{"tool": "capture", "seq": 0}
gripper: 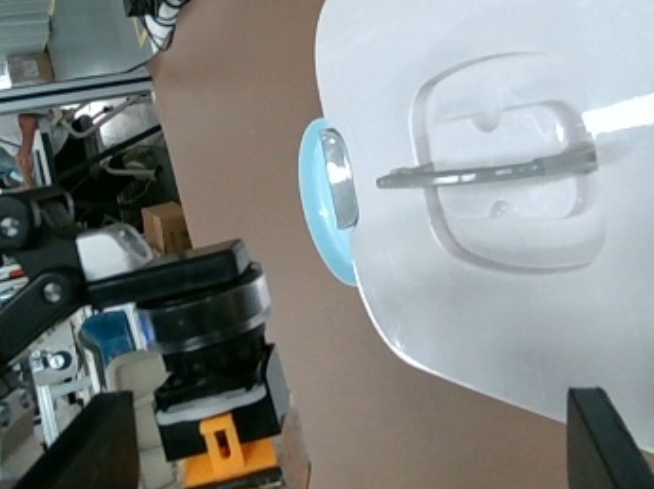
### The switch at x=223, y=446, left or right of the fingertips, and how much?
left: 46mm

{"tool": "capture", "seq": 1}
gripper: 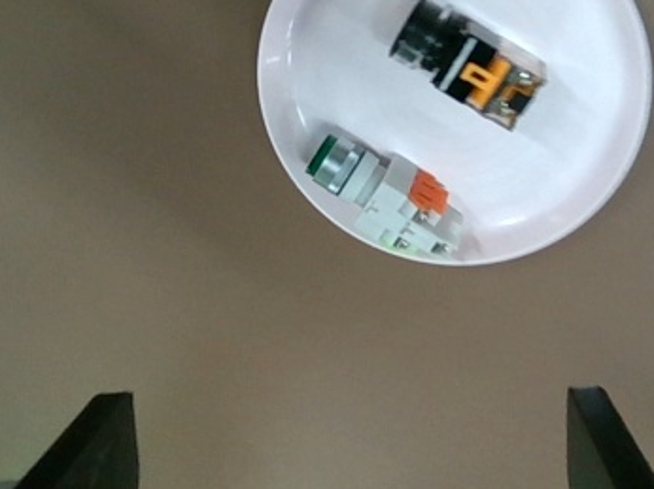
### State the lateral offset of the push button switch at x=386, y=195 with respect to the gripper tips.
right: 6mm

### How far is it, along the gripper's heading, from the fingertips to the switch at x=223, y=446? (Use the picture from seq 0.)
roughly 71mm

